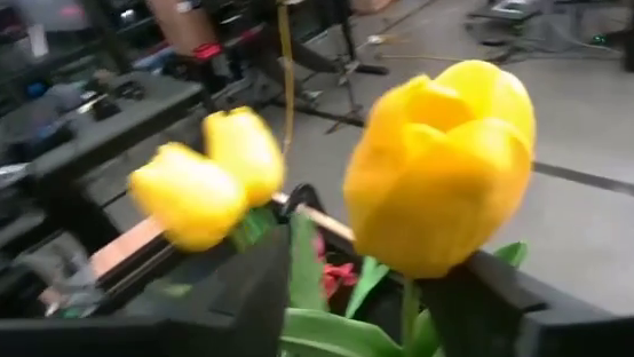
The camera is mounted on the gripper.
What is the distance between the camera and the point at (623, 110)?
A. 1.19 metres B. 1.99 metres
B. 1.99 metres
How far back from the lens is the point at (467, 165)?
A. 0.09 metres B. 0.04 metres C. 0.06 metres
C. 0.06 metres
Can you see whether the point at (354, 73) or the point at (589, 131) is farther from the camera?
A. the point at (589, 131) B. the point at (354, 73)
B. the point at (354, 73)
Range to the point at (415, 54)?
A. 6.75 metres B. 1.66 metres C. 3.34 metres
C. 3.34 metres
